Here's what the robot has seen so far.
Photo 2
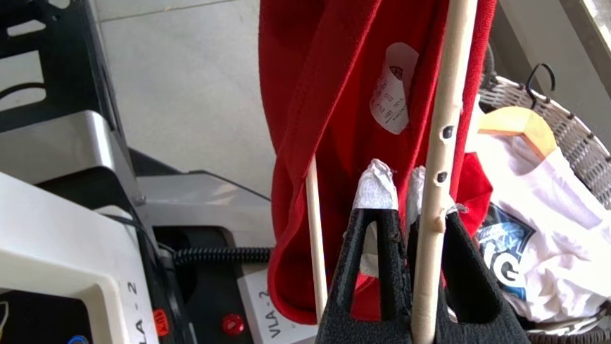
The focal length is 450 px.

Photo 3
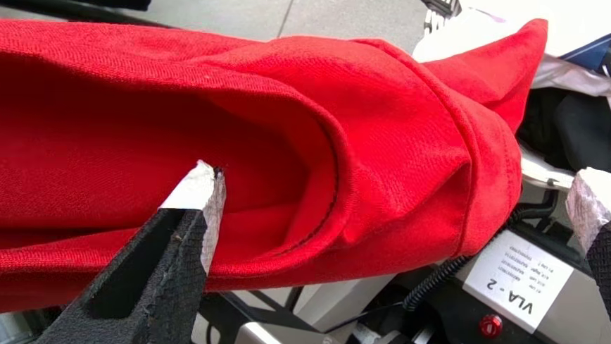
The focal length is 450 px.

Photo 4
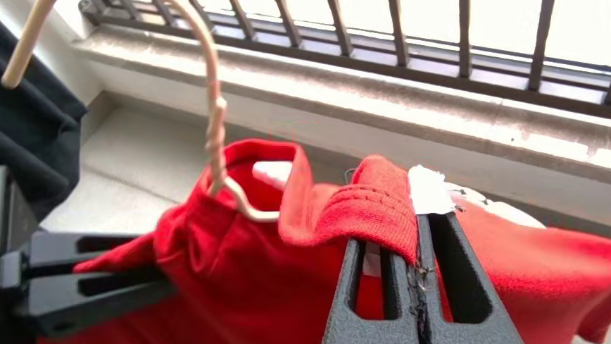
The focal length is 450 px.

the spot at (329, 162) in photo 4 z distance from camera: 1232 mm.
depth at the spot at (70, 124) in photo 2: 403 mm.
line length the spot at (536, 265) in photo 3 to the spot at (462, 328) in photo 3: 134 mm.
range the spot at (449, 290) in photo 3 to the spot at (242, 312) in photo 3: 281 mm.
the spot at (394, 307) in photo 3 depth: 629 mm.
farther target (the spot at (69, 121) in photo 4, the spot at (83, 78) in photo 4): The spot at (83, 78) in photo 4.
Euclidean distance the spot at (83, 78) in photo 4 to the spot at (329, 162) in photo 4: 850 mm.
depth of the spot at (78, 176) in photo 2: 391 mm.
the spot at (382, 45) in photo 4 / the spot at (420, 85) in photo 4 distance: 114 mm.
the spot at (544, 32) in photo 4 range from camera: 684 mm.
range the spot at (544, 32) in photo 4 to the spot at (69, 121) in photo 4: 743 mm.
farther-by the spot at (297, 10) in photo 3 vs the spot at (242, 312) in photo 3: 579 mm.
